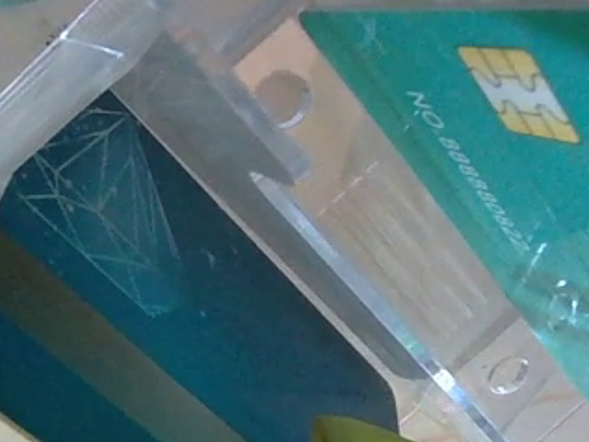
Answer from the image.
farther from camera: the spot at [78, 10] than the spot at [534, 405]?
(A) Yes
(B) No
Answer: B
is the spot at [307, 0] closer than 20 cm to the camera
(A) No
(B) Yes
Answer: B
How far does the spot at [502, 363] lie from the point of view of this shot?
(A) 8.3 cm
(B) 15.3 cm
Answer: B
